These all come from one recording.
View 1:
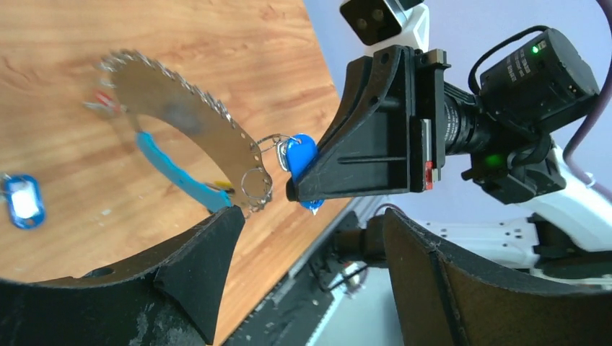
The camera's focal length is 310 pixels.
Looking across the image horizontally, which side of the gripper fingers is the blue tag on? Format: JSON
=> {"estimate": "left"}
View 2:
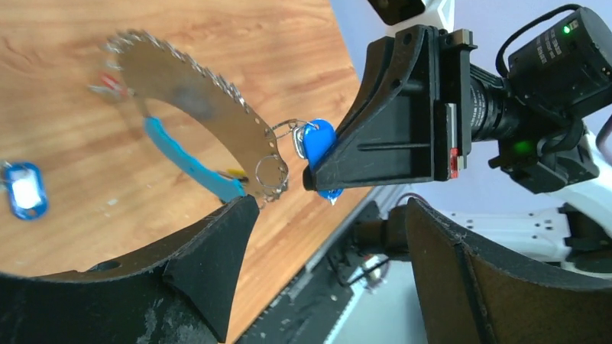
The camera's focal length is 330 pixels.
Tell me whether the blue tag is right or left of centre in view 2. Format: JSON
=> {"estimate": "left"}
